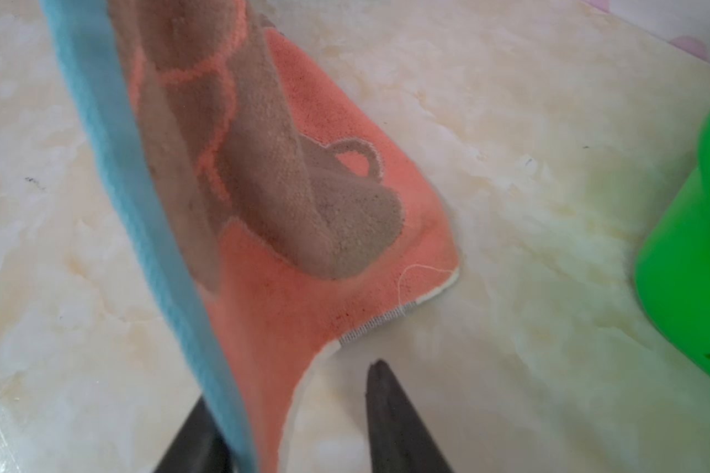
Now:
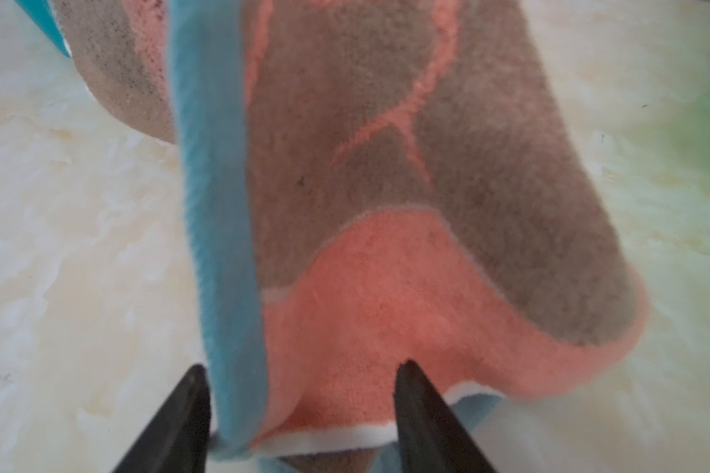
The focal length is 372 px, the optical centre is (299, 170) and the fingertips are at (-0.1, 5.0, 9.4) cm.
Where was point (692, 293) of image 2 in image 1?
[520, 290]
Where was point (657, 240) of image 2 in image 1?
[519, 248]
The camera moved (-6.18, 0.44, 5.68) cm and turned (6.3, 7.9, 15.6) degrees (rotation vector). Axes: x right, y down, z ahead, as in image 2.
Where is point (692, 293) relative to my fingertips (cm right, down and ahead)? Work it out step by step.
In image 1: (520, 290)
Lens distortion: small
Corrected for the turn = (520, 290) rotated by (-6.3, -7.9, -15.6) degrees = (489, 270)
Parallax in x = 489 − 692 = -203 px
Pixels from centre = 489 − 299 = 190 px
Depth = (focal length × move right − pixels from centre × move ahead) / parallax = (372 × (-6.18) − 190 × 5.68) / (-203) = (-2298.96 − 1079.2) / (-203) = -3378.16 / (-203) = 16.6 cm
Right of the camera ≈ 17.6 cm
Down from the camera ≈ 5.2 cm
Offset = (right, down, depth) − fingertips = (17.6, 5.2, 16.6) − (-0.1, 5.0, 9.4) = (17.7, 0.2, 7.2) cm
Would the fingertips close on that exact spot? no
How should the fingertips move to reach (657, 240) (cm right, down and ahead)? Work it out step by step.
In image 1: (519, 248)
Lens distortion: small
Corrected for the turn = (519, 248) rotated by (-6.3, -7.9, -15.6) degrees = (476, 231)
Parallax in x = 476 − 657 = -181 px
Pixels from centre = 476 − 299 = 177 px
Depth = (focal length × move right − pixels from centre × move ahead) / parallax = (372 × (-6.18) − 177 × 5.68) / (-181) = (-2298.96 − 1005.36) / (-181) = -3304.32 / (-181) = 18.3 cm
Right of the camera ≈ 17.7 cm
Down from the camera ≈ 3.2 cm
Offset = (right, down, depth) − fingertips = (17.7, 3.2, 18.3) − (-0.1, 5.0, 9.4) = (17.8, -1.8, 8.9) cm
Would the fingertips close on that exact spot? no
